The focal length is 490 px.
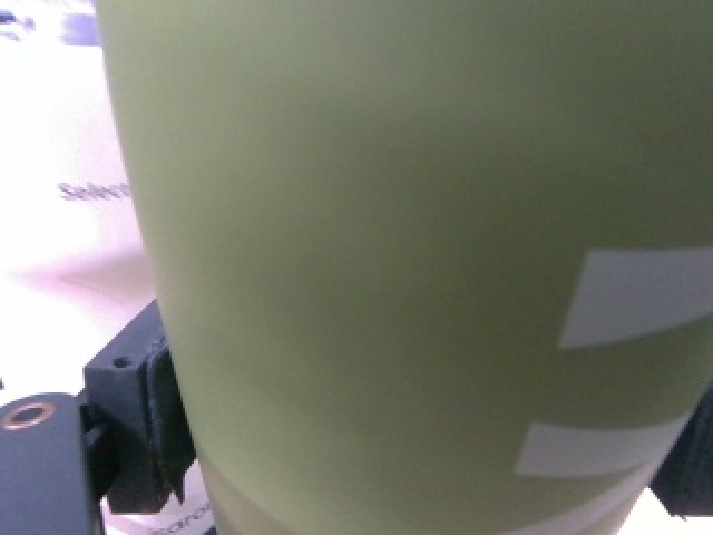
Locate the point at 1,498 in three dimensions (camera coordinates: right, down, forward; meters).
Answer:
(-0.037, 0.024, 0.049)

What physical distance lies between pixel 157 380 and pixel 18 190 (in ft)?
0.221

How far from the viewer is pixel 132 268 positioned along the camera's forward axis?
106 mm

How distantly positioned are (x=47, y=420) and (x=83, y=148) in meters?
0.066

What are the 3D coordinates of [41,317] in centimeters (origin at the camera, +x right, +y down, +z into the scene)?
(-6.7, 1.1, 10.2)

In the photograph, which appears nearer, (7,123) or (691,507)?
(691,507)

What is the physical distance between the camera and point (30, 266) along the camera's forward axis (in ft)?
0.366

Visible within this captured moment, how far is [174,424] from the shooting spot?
2.95 inches

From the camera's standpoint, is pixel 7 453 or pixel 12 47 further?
pixel 12 47

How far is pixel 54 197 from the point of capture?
0.354 ft

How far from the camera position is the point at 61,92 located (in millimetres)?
99

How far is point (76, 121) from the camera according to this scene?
102 mm

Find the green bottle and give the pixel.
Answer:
(440, 224)

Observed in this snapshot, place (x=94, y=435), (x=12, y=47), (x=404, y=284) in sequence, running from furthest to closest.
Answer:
(x=12, y=47) → (x=94, y=435) → (x=404, y=284)

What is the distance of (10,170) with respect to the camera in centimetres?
10.3

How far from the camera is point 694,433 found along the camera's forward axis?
0.228 feet

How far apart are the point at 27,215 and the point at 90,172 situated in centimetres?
1.8
